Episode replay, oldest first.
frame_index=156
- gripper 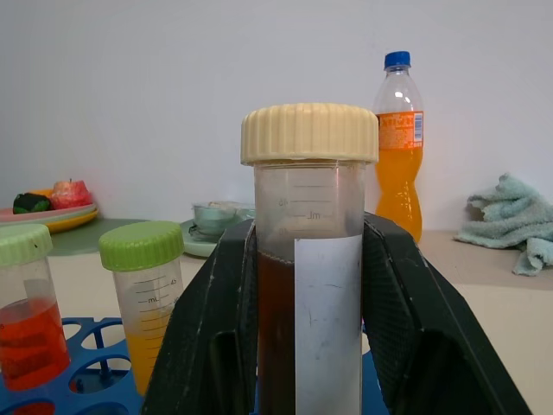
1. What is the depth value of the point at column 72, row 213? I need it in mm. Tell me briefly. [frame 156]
Somewhere near 634 millimeters.
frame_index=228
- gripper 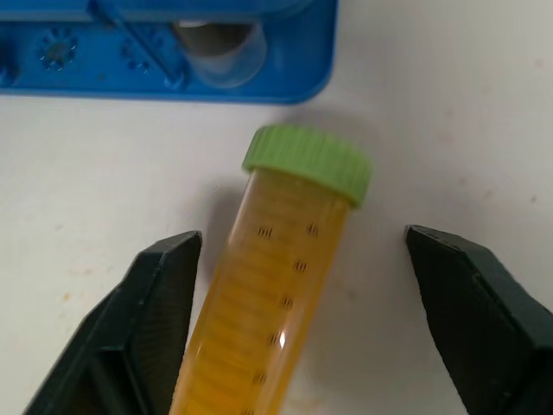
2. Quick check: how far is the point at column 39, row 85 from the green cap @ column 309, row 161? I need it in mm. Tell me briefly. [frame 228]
Approximately 120 millimeters.
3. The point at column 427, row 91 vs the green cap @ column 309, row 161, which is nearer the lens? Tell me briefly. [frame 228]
The green cap @ column 309, row 161 is nearer the lens.
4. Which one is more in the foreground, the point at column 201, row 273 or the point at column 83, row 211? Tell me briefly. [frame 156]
Looks like the point at column 201, row 273.
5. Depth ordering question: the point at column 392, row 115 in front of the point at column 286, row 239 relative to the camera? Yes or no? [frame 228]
no
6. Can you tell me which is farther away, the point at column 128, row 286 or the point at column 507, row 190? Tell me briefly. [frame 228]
Farther: the point at column 507, row 190
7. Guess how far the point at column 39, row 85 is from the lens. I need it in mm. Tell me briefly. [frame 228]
It's roughly 136 millimeters from the lens.
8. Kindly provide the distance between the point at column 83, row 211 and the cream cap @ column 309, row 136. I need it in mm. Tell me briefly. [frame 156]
692 millimeters
